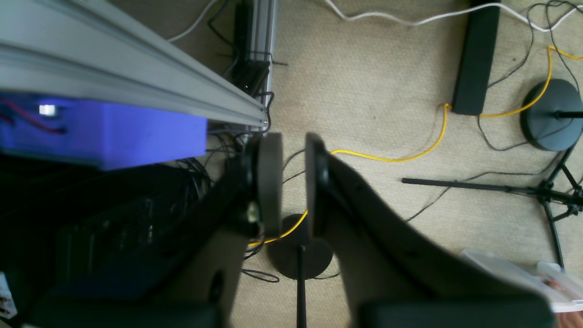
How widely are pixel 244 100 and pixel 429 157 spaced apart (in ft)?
1.99

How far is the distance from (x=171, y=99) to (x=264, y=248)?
707mm

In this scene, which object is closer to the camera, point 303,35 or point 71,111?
point 71,111

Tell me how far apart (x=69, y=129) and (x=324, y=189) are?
14.7 centimetres

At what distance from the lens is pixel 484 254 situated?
791 millimetres

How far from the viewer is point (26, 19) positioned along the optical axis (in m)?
0.10

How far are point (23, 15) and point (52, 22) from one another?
0.01m

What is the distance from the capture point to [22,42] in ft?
0.33

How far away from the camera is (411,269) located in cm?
5.2

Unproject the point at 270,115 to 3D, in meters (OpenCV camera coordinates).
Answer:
(-0.064, -0.150, 0.759)

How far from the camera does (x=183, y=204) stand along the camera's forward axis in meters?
0.70

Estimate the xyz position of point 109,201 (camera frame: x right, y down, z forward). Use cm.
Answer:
(-35.7, 7.3, 48.8)

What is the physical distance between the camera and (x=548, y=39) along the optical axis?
2.327 ft

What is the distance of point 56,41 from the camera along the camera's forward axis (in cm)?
11.4

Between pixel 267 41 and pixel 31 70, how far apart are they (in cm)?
67.3

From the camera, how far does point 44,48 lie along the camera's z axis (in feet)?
0.36

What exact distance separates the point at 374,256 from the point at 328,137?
717mm

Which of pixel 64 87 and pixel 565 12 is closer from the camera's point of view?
pixel 64 87

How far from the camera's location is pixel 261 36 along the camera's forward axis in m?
0.70

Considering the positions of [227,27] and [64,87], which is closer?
[64,87]

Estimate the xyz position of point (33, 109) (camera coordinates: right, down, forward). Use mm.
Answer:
(-141, -30, 134)
